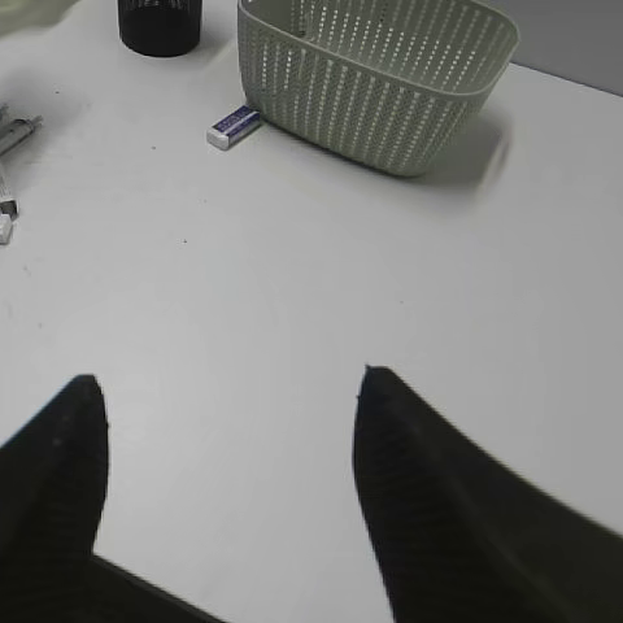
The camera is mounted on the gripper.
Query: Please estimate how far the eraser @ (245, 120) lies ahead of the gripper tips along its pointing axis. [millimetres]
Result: Close to 437 mm.
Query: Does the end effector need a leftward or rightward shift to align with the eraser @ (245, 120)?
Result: Looks like right.
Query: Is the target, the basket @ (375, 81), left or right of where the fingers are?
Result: It's right for the basket @ (375, 81).
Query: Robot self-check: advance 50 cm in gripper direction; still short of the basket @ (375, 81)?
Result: no
